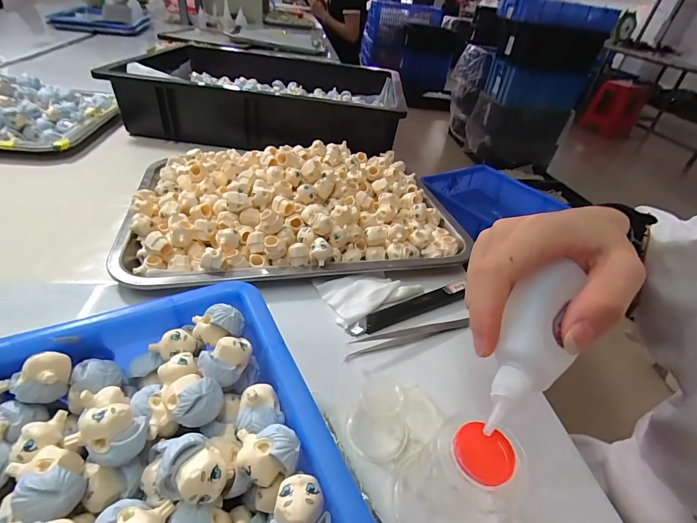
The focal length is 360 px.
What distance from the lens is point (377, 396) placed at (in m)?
0.242

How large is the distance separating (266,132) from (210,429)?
1.671 ft

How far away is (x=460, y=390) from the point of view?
0.270 m

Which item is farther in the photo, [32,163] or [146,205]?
[32,163]

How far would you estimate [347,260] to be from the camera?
34.6cm

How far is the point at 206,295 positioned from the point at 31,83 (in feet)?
1.879

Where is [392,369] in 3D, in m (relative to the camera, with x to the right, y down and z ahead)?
(0.033, 0.082, 0.271)

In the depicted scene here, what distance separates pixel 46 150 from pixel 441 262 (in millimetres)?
515

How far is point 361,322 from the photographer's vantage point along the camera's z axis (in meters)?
0.297

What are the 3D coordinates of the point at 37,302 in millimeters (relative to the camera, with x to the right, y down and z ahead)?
(-246, 33, 279)

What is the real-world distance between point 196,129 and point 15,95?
0.811ft

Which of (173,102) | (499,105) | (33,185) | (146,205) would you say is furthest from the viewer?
(499,105)

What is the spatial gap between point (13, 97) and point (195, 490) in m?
0.637

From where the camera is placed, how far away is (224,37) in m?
1.187

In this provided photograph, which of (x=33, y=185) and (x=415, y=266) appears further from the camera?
(x=33, y=185)

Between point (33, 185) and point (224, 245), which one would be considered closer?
point (224, 245)

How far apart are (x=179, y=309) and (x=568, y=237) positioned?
0.724 ft

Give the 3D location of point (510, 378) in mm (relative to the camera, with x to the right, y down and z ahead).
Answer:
(75, 54, 165)

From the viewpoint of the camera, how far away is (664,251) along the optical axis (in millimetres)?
259

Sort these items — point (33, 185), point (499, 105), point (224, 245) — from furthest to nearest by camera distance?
point (499, 105) → point (33, 185) → point (224, 245)

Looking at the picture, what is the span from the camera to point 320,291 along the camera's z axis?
0.325 metres

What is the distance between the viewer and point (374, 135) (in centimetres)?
58.6

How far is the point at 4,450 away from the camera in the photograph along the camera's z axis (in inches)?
6.16
